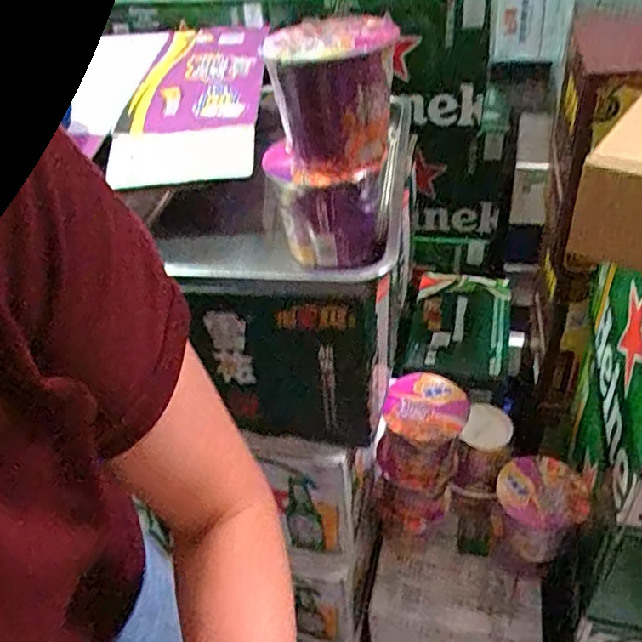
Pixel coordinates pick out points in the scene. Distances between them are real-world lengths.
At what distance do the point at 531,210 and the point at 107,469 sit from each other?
3.365 ft

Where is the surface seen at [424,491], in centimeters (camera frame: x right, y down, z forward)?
(13.8, 22.7, 79.1)

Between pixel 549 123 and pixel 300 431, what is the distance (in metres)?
0.729

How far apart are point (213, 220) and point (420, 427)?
34.7cm

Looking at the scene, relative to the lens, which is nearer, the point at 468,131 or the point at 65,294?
the point at 65,294

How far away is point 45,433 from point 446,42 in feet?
3.225

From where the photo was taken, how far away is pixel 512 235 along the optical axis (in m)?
1.199

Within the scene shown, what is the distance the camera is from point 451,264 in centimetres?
128.2

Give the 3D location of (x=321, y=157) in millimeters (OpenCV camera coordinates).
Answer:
(1, -133, 484)

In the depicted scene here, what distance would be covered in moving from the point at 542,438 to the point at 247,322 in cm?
74.0

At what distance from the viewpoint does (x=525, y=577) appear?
0.877 metres

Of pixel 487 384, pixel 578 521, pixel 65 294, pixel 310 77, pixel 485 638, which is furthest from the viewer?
pixel 487 384

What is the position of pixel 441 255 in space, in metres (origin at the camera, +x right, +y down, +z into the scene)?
(0.261, -0.141, 1.287)

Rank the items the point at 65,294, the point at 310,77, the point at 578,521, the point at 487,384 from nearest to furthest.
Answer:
the point at 65,294 < the point at 310,77 < the point at 578,521 < the point at 487,384

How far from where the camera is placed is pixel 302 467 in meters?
0.660

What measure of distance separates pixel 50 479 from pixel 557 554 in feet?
2.279

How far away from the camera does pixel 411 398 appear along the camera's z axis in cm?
77.4

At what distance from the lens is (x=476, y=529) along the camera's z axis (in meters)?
0.924

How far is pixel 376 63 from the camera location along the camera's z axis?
446mm

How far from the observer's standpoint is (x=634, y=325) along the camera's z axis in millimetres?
616

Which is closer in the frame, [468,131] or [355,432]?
[355,432]

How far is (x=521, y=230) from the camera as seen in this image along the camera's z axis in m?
1.175

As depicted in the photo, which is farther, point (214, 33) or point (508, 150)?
point (508, 150)
